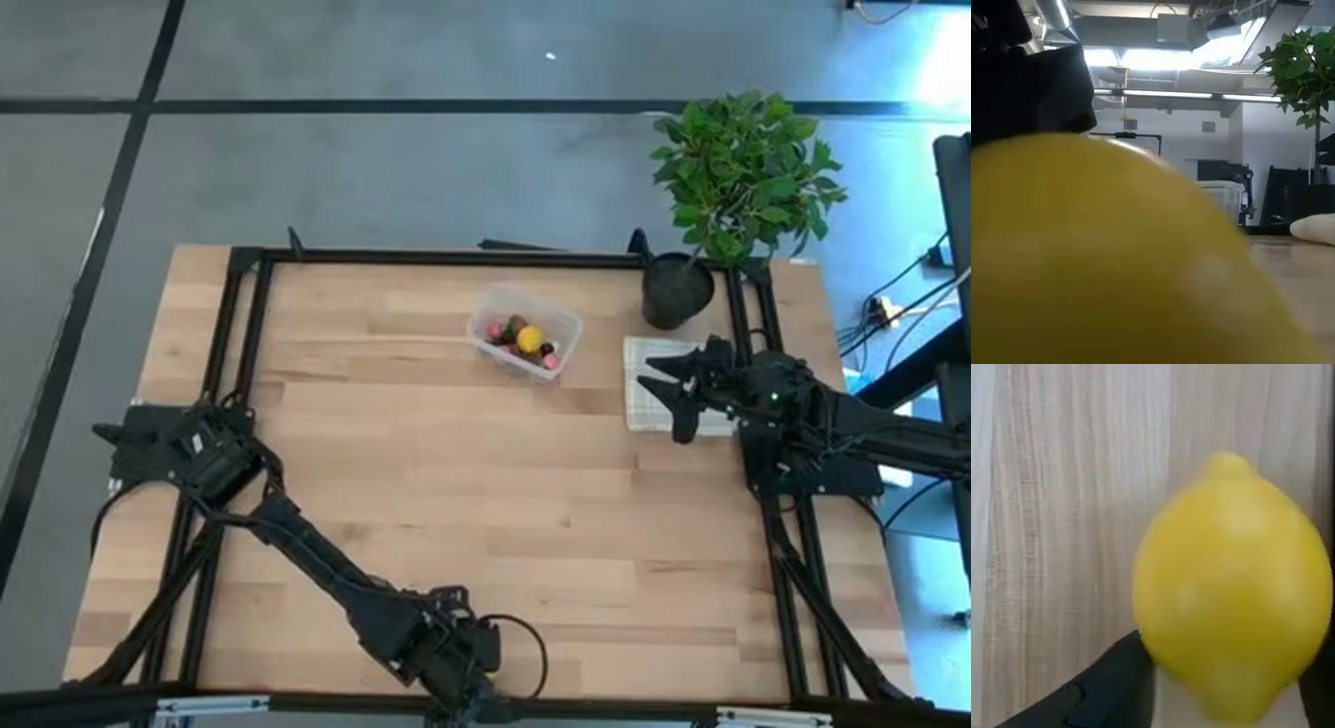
Which is more close to camera, the spot at <1224, 383> or the yellow lemon at pixel <1233, 598>? Answer in a sentence.
The yellow lemon at pixel <1233, 598> is the nearer one.
how far away is the spot at <1292, 568> from the camera in this shot
(in centimetres) Roughly is fine. Answer in a sentence.
Its depth is about 8 cm.
please estimate depth for the spot at <1081, 572>
(in centimetres) Roughly is fine. Tell me briefly.
11 cm.
How far is the spot at <1039, 377> from where the picture was taken, in centimetres? Roughly is fine. Tell me briefly.
12 cm or so.
i need the depth for the spot at <1105, 430>
(in centimetres) Roughly is fine. Answer in a sentence.
It's about 12 cm away.
How far back from the lens is the spot at <1229, 541>, in centimetres? Roughly is fine. Tell me briefly.
About 8 cm.
Tell me the distance from the camera to the spot at <1181, 404>. (in centimetres) Roughly is fine. Tell me briefly.
Somewhere near 12 cm.
